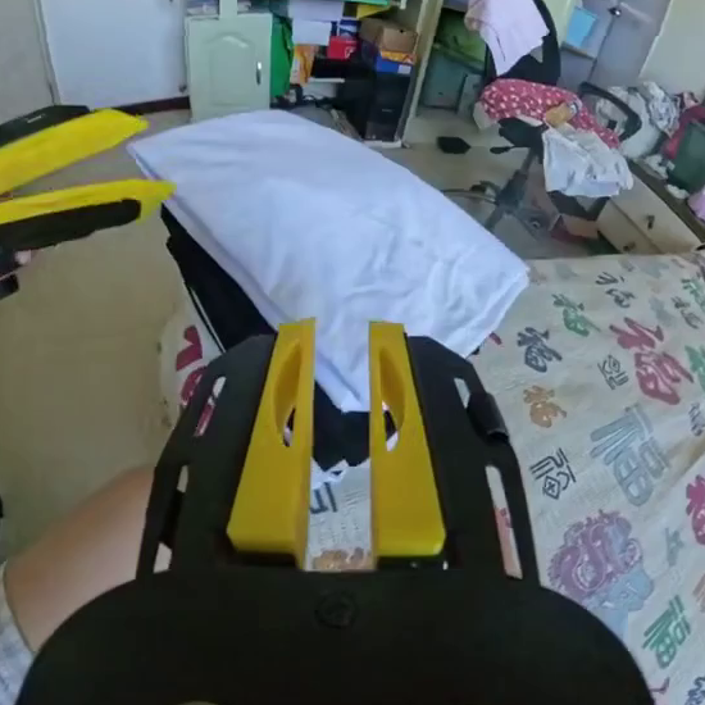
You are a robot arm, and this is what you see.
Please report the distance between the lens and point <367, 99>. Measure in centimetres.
176cm
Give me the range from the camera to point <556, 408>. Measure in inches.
19in
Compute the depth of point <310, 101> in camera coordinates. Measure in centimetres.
210cm
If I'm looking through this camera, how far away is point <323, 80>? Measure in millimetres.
1915mm
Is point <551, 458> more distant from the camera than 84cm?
Nope
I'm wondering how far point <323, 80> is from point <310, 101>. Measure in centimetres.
21cm
